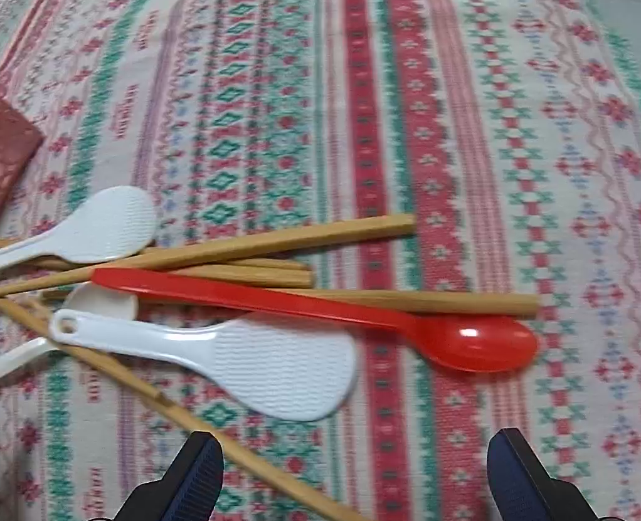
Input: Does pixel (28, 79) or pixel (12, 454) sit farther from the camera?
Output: pixel (28, 79)
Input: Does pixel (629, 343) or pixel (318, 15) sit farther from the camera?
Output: pixel (318, 15)
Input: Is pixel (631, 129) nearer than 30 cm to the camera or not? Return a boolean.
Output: true
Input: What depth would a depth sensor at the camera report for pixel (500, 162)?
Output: 19.4 cm
